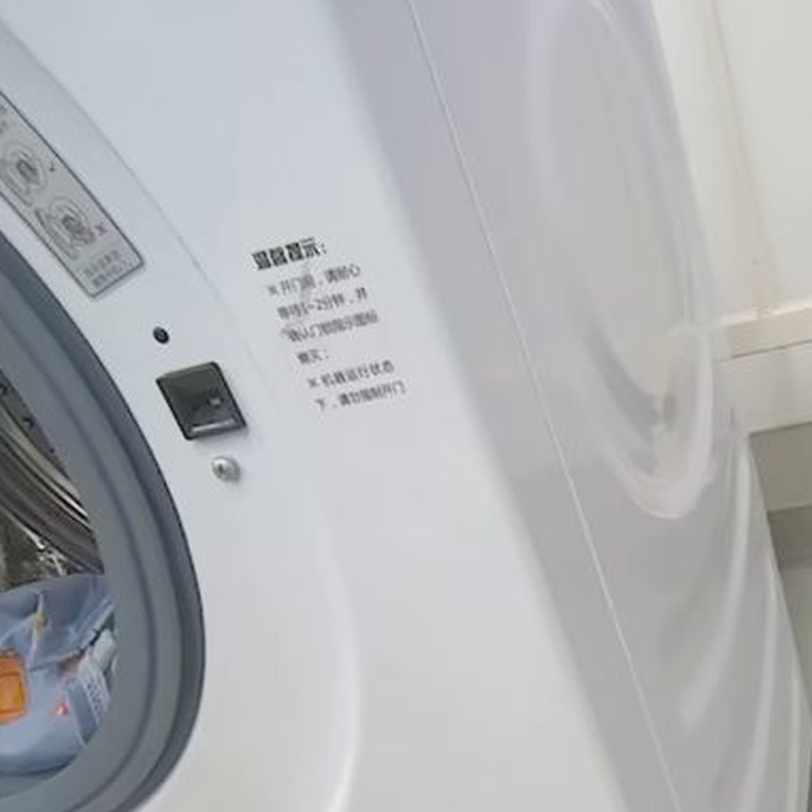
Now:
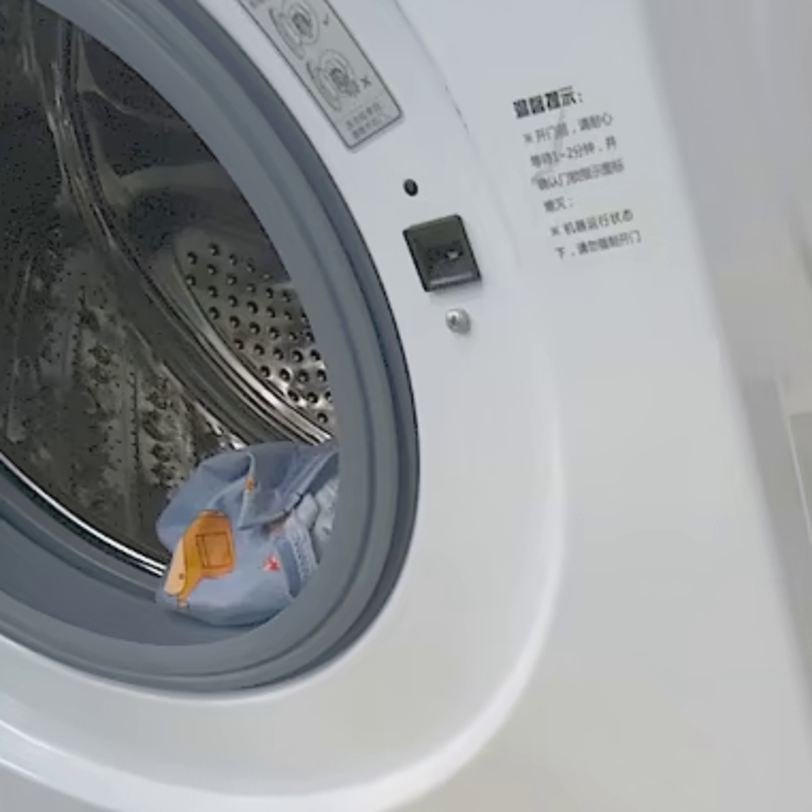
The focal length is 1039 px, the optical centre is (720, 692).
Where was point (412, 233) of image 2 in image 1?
[167, 381]
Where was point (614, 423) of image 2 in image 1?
[396, 571]
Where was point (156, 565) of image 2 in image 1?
out of view
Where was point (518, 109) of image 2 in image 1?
[259, 261]
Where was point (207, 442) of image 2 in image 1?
[25, 557]
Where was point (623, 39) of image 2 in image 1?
[363, 190]
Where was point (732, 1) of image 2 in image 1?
[503, 132]
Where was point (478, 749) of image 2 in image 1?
out of view
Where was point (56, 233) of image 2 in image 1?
out of view
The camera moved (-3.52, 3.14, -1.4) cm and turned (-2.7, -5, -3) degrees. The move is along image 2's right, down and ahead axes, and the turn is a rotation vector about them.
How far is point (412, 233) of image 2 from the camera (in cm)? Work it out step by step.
Match in image 1: (167, 381)
Lens distortion: small
With the camera's turn undone = (167, 381) rotated by (2.7, 5, 3) degrees = (288, 315)
Disparity in x = 288 - 412 = -124 px
Pixels from centre = 288 - 720 = -432 px
Depth = (focal length × move right - pixels from centre × move ahead) / disparity = (1039 × (-3.52) - (-432) × (-1.4)) / (-124) = (-3657.28 - 604.8) / (-124) = -4262.08 / (-124) = 34.4 cm
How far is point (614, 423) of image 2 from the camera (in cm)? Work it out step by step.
Match in image 1: (396, 571)
Lens distortion: small
With the camera's turn undone = (396, 571) rotated by (2.7, 5, 3) degrees = (499, 510)
Disparity in x = 499 - 614 = -115 px
Pixels from centre = 499 - 720 = -221 px
Depth = (focal length × move right - pixels from centre × move ahead) / disparity = (1039 × (-3.52) - (-221) × (-1.4)) / (-115) = (-3657.28 - 309.4) / (-115) = -3966.68 / (-115) = 34.5 cm
